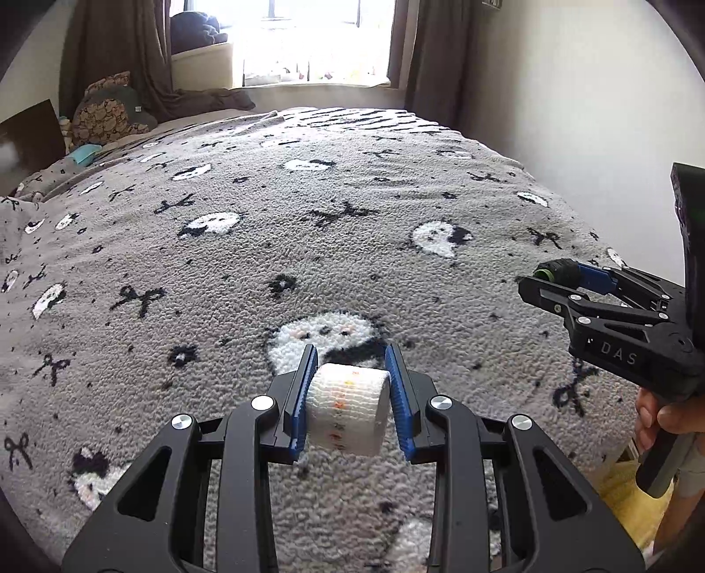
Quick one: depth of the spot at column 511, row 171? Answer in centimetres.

59.9

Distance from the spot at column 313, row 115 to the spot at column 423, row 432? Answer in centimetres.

116.4

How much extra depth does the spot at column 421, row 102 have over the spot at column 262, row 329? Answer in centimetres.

112.2

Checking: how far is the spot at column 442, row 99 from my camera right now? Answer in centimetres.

132.0

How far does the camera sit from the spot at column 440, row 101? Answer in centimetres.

132.9

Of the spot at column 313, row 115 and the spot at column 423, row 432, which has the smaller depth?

spot at column 423, row 432

